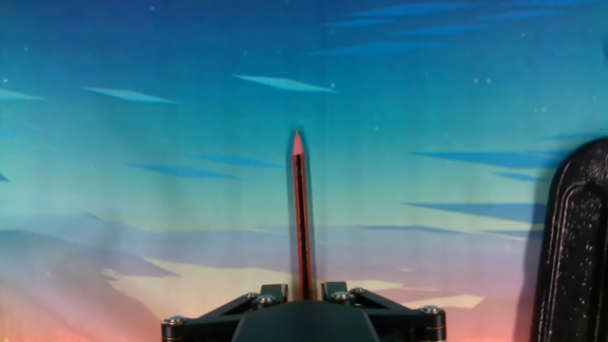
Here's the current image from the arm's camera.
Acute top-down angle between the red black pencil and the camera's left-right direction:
87 deg
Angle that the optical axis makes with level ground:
89 deg
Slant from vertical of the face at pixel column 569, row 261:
87 deg
